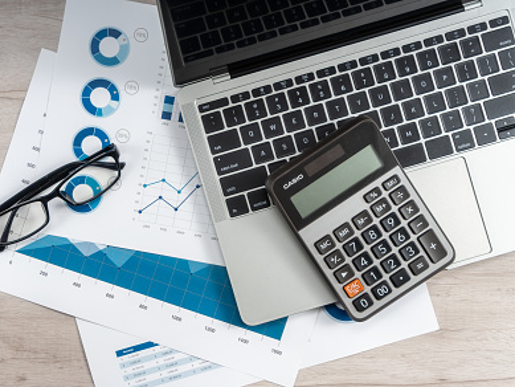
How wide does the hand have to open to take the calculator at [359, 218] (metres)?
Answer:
0.098 metres.
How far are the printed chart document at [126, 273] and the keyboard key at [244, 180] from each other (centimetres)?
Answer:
12.9 centimetres.
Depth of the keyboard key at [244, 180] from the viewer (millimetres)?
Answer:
753 millimetres.
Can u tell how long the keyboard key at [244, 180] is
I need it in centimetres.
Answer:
3.9 centimetres.
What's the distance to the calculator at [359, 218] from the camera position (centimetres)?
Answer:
74.1 centimetres.
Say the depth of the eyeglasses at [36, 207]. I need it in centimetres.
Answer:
79.4 centimetres.
